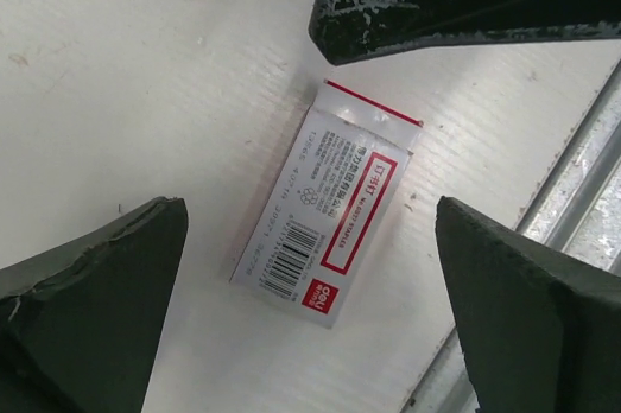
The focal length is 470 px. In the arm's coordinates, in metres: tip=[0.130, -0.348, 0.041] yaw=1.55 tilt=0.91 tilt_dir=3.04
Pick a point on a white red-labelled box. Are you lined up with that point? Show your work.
White red-labelled box: at (349, 156)
Going straight down, the gripper lands at: (304, 205)
Error right in the picture ≈ 0.016 m
Error up in the picture ≈ 0.016 m
Picture right, in the arm's axes = (cos(yaw), sin(yaw)) = (cos(1.55), sin(1.55)) = (0.021, 1.000)
Picture up, in the arm's axes = (-sin(yaw), cos(yaw)) = (-1.000, 0.021)
Move = error right × picture right + error up × picture up = 0.016 × (0.021, 1.000) + 0.016 × (-1.000, 0.021) = (-0.016, 0.016) m
New position = tip + move = (0.130, -0.348) + (-0.016, 0.016) = (0.114, -0.332) m
Length of the move = √((-0.016)² + 0.016²) = 0.023 m
Lined up (within 0.02 m)? 0.023 ≥ 0.02, so no
